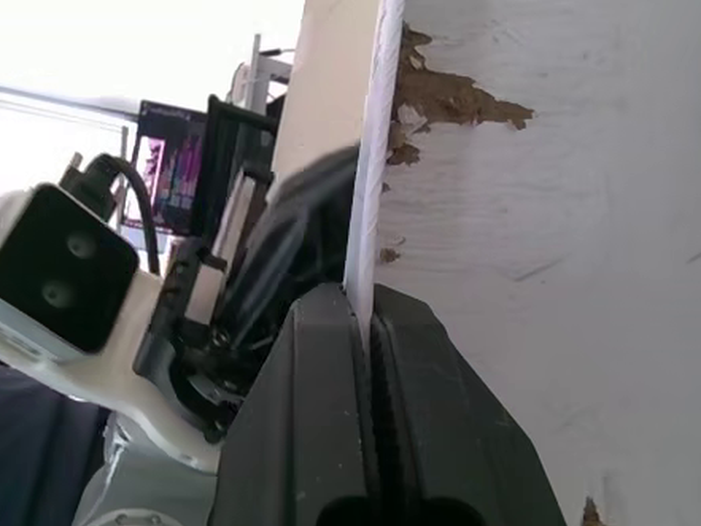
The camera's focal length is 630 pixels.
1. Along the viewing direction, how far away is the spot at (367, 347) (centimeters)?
8.0cm
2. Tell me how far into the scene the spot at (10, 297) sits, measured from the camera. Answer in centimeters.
16.4cm
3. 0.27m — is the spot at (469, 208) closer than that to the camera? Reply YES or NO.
YES
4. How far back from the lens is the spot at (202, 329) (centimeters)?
18.3cm
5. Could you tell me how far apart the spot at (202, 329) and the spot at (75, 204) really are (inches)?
2.2in
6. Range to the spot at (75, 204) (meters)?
0.186m
